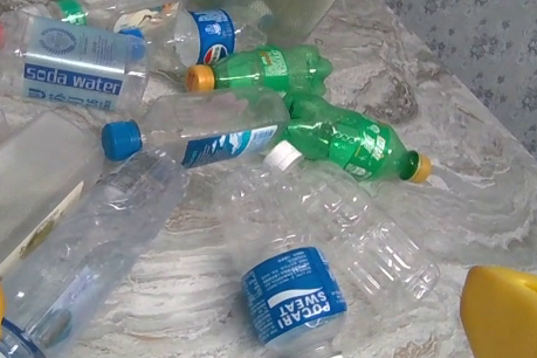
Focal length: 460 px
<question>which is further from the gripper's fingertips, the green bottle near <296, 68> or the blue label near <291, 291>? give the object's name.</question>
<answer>the green bottle</answer>
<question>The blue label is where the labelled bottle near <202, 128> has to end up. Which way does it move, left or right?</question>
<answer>right</answer>
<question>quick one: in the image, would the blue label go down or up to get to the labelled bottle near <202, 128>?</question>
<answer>up</answer>
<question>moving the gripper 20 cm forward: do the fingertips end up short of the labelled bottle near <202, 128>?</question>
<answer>yes</answer>
